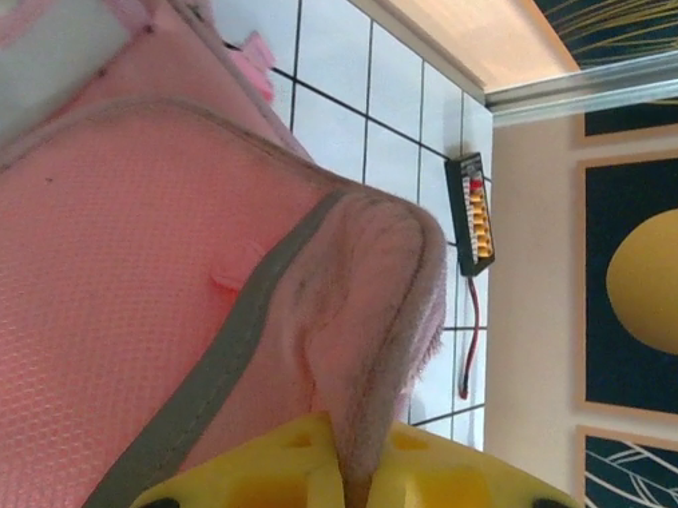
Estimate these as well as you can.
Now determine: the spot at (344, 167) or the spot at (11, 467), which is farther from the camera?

the spot at (344, 167)

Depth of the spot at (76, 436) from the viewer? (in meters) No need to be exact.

about 0.17 m

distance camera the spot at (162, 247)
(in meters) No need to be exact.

about 0.21 m

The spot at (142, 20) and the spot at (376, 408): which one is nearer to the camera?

the spot at (376, 408)

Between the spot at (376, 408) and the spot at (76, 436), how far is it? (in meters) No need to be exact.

about 0.14 m

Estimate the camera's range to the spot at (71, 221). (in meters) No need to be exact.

about 0.20 m

